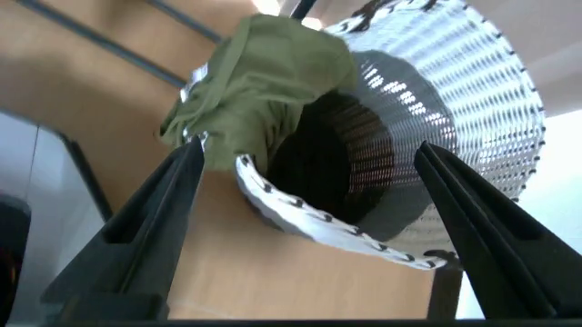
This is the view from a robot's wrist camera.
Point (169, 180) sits 133 mm from the camera.
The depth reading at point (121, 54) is 585 mm.
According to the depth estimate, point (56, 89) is 541 mm from the camera.
